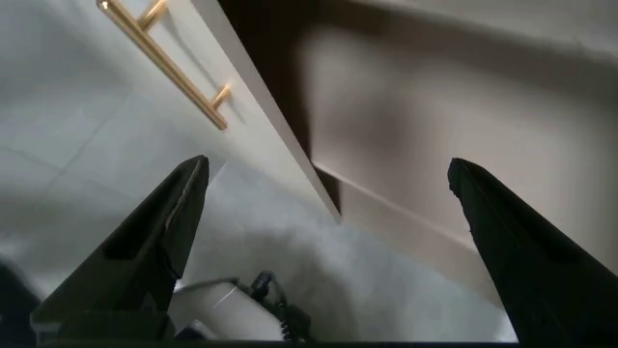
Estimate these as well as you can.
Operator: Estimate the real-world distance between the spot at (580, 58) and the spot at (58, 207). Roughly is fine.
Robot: About 94 centimeters
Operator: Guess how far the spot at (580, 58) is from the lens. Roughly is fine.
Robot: About 43 centimeters
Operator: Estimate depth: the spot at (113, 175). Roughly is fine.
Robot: About 71 centimeters
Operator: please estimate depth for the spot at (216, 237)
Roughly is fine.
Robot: About 92 centimeters
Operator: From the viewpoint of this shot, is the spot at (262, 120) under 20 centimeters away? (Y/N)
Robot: N
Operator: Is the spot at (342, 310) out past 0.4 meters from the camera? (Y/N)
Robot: Y
